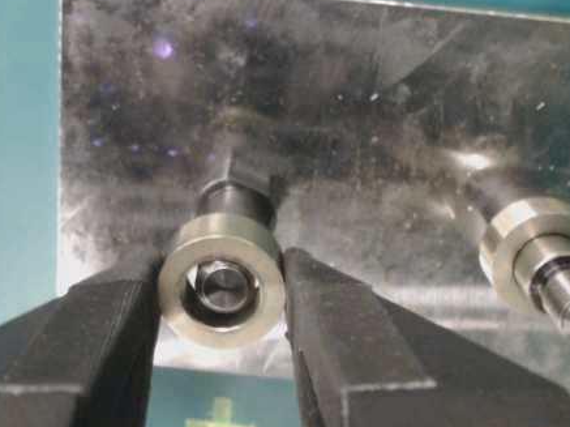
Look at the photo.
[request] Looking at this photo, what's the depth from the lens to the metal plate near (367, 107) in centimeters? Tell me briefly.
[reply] 20.4 centimetres or so.
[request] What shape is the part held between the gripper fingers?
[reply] round ring
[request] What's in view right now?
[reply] Two dark gripper fingers holding a metal ring at a peg, a second peg with a ring on it, and a shiny metal plate on a teal surface.
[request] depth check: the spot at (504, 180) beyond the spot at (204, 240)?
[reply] yep
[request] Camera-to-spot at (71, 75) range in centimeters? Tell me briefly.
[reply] Roughly 19.9 centimetres from the viewpoint.
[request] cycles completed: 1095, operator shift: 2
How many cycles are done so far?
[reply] 1095 cycles have been completed.
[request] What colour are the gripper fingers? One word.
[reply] Black
